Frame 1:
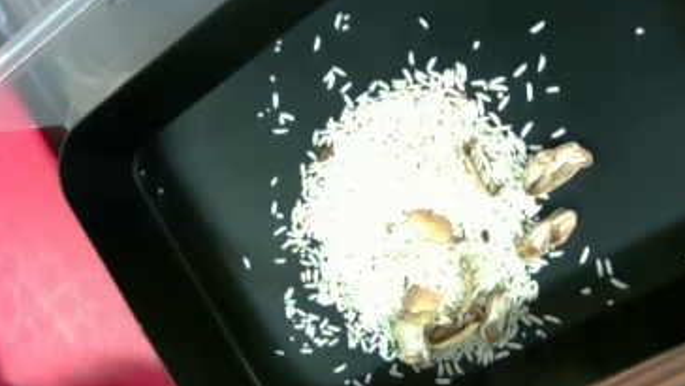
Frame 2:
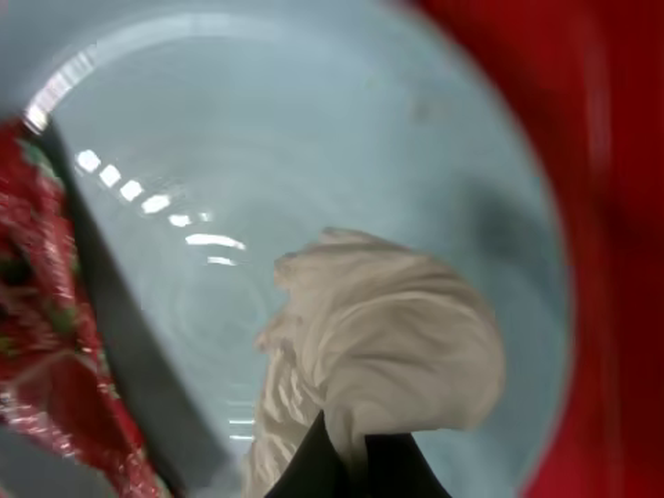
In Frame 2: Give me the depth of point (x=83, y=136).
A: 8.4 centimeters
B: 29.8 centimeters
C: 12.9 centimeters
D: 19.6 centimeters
C: 12.9 centimeters
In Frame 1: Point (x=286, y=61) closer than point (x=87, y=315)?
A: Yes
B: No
A: Yes
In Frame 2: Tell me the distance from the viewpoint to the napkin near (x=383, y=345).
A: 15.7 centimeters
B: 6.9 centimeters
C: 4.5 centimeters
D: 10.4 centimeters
D: 10.4 centimeters
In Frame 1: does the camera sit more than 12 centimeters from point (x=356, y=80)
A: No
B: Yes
B: Yes
